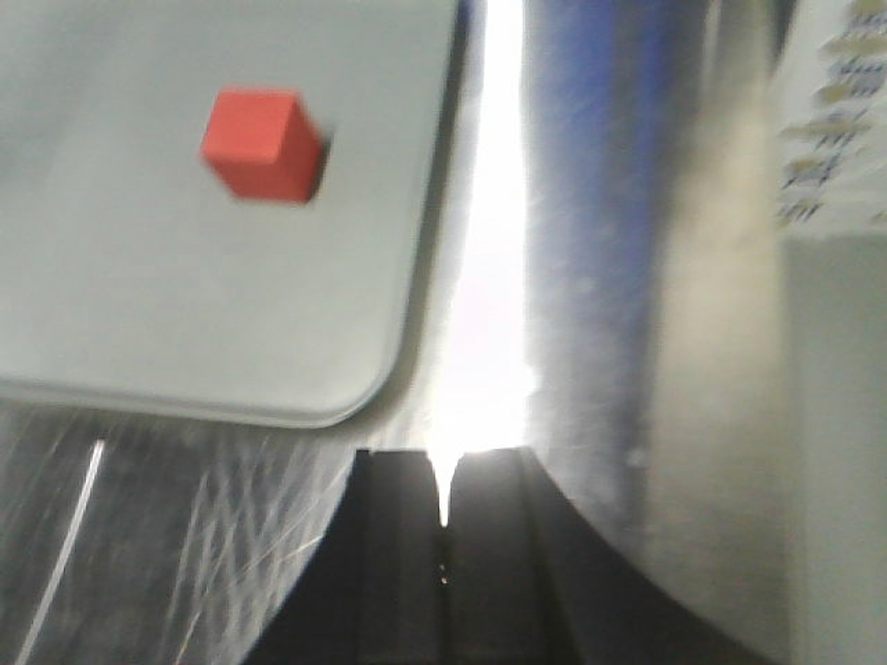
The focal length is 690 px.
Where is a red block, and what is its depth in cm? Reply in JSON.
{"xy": [264, 144], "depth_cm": 27.6}
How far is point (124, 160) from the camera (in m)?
0.33
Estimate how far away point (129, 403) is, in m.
0.28
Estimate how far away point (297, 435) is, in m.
0.27
